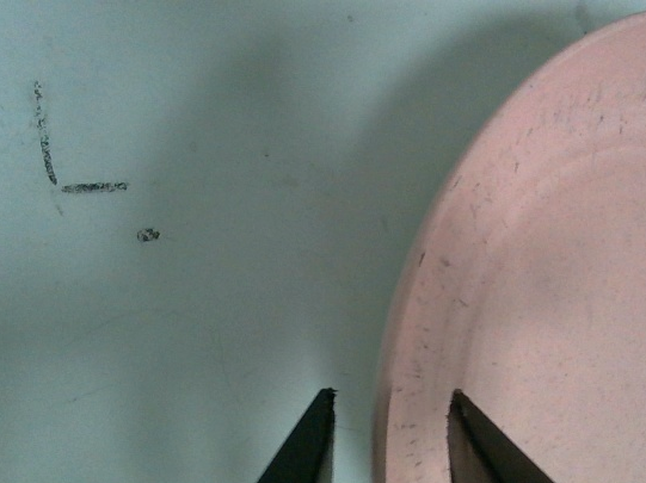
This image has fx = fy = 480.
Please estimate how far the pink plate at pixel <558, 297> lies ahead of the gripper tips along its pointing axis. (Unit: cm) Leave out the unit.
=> 5.1
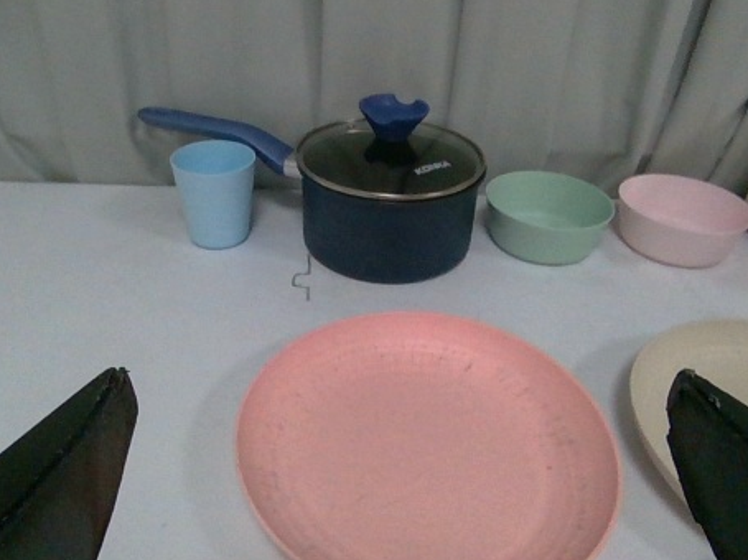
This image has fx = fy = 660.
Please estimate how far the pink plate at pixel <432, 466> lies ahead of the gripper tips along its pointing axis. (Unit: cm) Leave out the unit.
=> 20.7
